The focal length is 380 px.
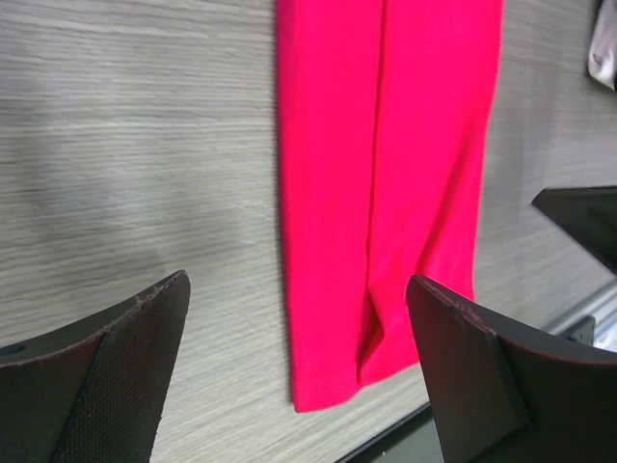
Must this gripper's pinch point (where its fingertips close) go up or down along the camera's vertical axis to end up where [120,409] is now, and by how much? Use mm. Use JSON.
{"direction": "down", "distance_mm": 24}

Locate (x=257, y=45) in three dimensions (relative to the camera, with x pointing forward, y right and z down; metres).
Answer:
(0.182, -0.025, -0.091)

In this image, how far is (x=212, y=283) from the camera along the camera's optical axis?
185 mm

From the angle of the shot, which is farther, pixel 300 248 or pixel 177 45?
pixel 300 248

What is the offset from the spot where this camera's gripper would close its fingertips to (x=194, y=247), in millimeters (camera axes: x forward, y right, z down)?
(28, -50, -12)

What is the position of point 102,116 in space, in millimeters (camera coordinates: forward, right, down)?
(147, -81, -46)

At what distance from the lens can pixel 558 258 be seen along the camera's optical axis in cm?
43.9

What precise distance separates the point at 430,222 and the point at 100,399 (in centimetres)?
23.7

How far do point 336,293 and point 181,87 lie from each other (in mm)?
138

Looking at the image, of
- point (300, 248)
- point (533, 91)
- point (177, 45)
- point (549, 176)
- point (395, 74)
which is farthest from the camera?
point (549, 176)

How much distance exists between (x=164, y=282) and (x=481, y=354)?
0.10 meters

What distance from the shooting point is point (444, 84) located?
0.855 feet

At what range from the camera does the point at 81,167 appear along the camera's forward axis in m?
0.14

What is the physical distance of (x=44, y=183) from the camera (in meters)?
0.14

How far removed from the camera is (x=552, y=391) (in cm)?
6.4

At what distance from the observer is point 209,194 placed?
0.18m

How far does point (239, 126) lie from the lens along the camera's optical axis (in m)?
0.18

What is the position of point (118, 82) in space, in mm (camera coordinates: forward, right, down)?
(149, -76, -60)

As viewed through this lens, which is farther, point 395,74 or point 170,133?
point 395,74

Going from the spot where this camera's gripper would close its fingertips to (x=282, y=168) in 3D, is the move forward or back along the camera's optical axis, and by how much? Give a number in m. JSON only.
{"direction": "forward", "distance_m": 0.047}

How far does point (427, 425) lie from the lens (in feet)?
1.02

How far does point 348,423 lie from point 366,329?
2.84 inches

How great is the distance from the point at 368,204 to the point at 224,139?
0.325 feet

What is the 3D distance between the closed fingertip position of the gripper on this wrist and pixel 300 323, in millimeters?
71

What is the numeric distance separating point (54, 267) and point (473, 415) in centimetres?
15.2

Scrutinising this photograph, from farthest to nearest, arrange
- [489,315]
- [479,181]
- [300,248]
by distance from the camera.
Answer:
[479,181]
[300,248]
[489,315]

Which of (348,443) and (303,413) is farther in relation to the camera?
(348,443)
